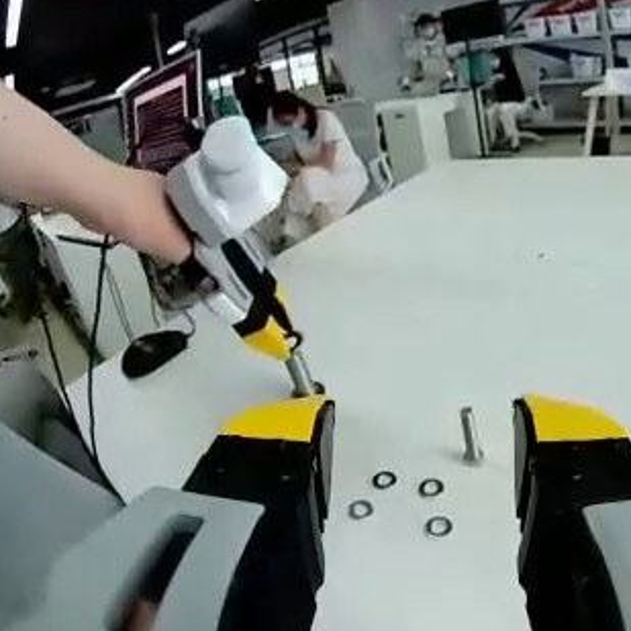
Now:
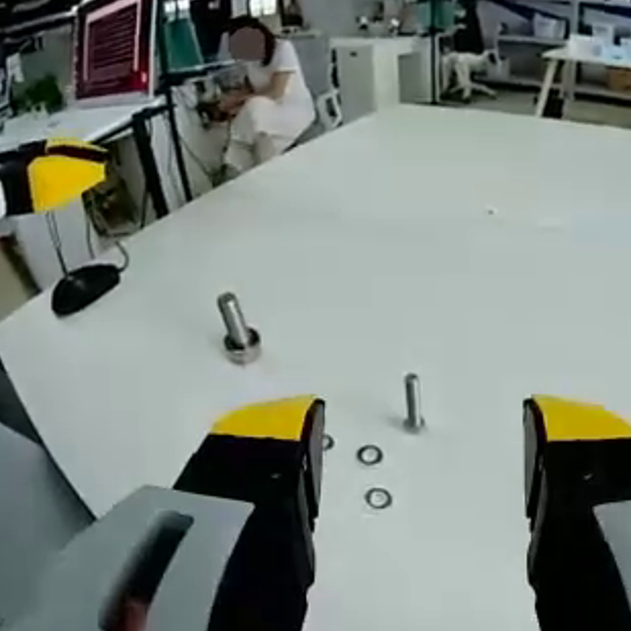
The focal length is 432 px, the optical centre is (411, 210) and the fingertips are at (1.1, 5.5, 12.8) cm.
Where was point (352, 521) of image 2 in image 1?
[411, 547]
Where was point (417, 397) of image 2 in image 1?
[473, 430]
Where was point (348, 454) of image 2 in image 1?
[409, 487]
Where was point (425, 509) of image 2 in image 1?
[481, 537]
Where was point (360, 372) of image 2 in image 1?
[419, 410]
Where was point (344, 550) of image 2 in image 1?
[402, 575]
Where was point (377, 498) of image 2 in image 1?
[437, 526]
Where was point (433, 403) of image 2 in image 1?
[490, 435]
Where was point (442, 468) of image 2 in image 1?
[499, 498]
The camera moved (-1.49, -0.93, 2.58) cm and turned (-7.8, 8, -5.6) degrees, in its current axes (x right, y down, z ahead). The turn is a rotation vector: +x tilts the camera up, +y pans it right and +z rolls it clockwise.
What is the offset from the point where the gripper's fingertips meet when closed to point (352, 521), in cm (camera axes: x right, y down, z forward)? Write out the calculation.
In image 1: (411, 547)
Lens distortion: too large to triangulate
Depth by eye ≈ 23.5 cm
Right of the camera ≈ -4.0 cm
Down from the camera ≈ 21.1 cm
From the fingertips = (right, down, depth) - fingertips = (-4.0, 21.1, 23.5) - (1.1, 5.5, 12.8) = (-5.1, 15.6, 10.7) cm
Would the fingertips close on that exact spot? no
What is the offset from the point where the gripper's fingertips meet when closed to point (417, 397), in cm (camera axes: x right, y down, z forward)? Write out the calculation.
In image 1: (473, 430)
Lens distortion: too large to triangulate
Depth by eye ≈ 29.2 cm
Right of the camera ≈ 0.4 cm
Down from the camera ≈ 13.5 cm
From the fingertips = (right, down, depth) - fingertips = (0.4, 13.5, 29.2) - (1.1, 5.5, 12.8) = (-0.7, 8.0, 16.4) cm
Would the fingertips close on that exact spot? no
